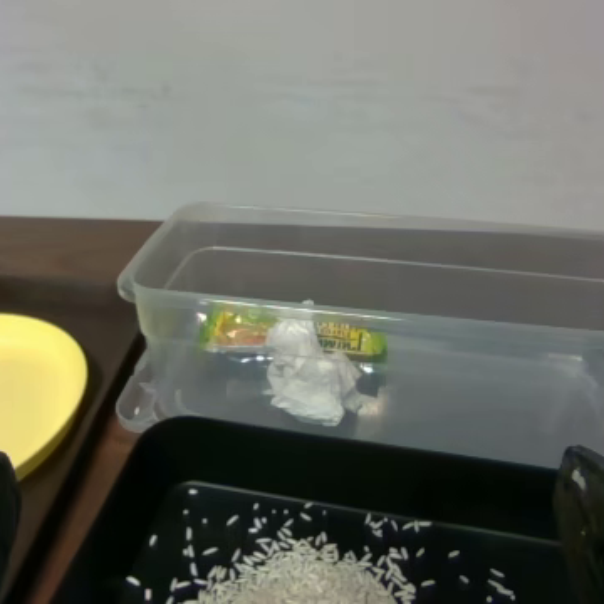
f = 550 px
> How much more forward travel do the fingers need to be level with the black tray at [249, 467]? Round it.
Close to 6in.
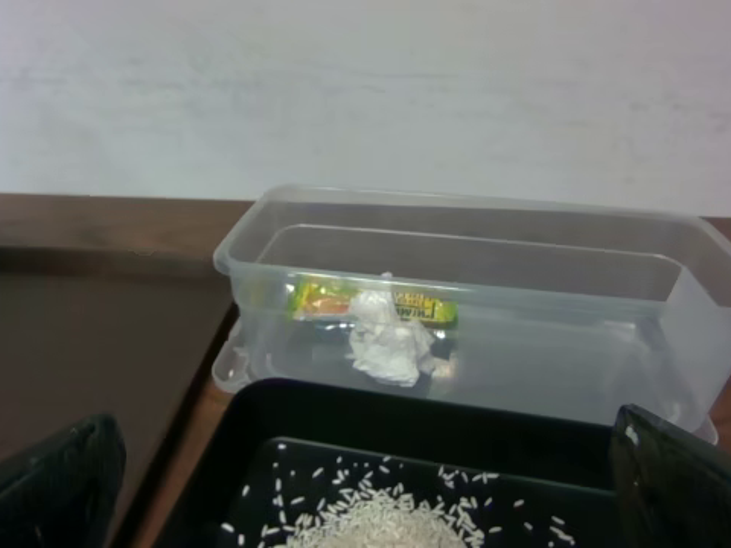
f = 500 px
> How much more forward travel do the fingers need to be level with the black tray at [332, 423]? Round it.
Close to 6in.
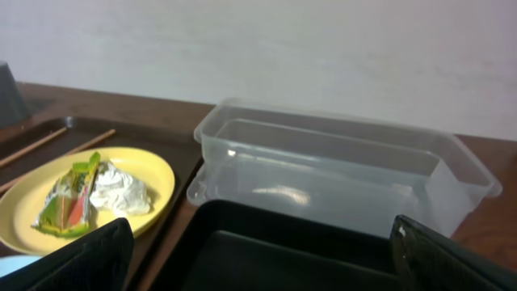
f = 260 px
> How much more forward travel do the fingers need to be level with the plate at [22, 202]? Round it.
Close to 7in.
